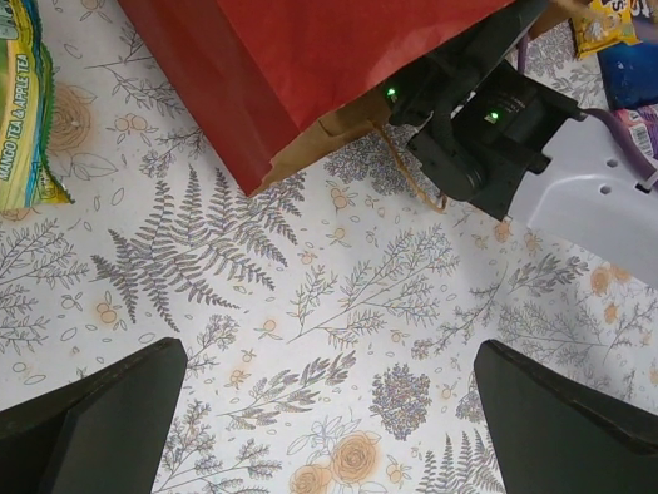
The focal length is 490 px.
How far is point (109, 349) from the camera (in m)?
0.307
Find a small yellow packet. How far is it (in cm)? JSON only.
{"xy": [594, 34], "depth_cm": 47.1}
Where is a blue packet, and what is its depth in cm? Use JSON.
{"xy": [639, 74], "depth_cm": 50.0}
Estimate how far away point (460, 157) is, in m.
0.298
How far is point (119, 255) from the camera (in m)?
0.309
